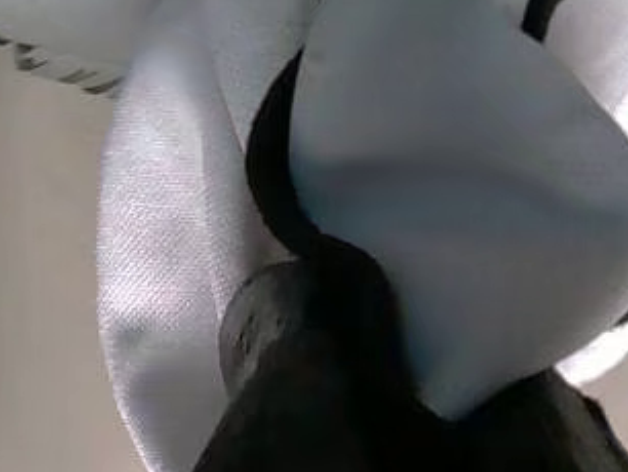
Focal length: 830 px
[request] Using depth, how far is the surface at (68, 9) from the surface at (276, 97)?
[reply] 0.175 metres
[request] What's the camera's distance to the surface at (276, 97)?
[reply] 0.079 metres
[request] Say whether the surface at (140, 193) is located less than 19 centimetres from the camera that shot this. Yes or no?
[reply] yes
